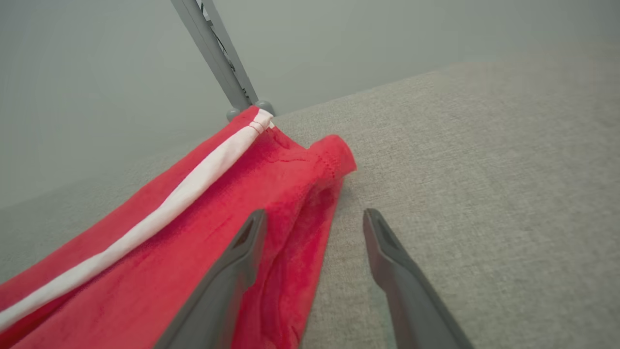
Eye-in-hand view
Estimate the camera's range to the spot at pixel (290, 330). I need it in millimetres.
103

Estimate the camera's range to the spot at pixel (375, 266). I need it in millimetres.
89

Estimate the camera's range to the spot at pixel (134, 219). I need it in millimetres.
151

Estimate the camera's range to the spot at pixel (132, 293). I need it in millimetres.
125

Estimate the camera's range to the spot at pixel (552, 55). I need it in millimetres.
201

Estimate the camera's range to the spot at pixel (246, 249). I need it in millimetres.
84

